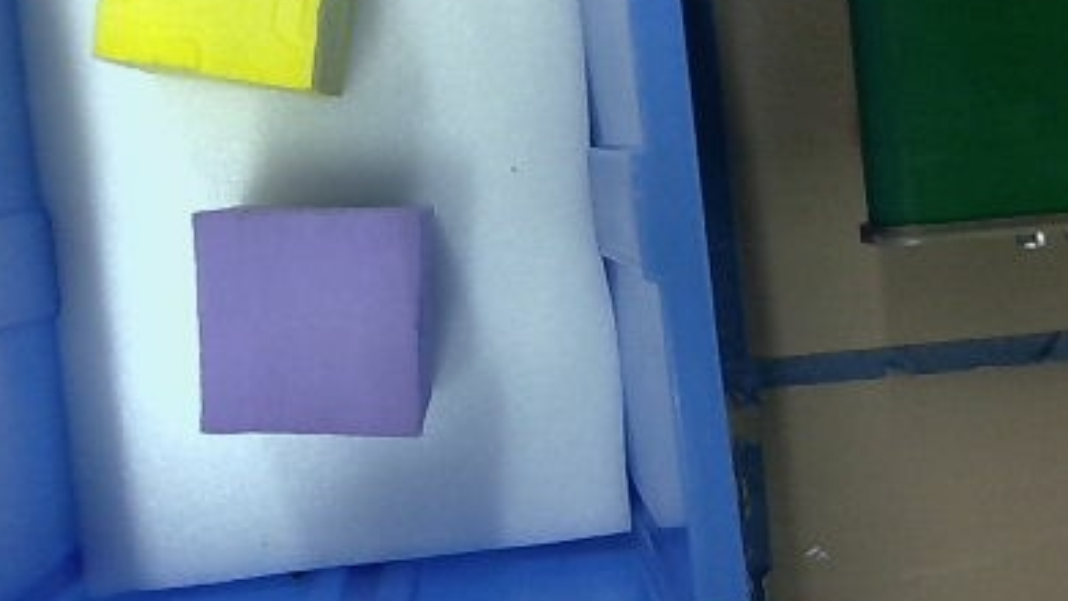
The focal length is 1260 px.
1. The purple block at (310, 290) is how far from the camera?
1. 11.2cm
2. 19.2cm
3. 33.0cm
3
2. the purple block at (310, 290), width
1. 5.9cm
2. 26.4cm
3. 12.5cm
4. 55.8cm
1
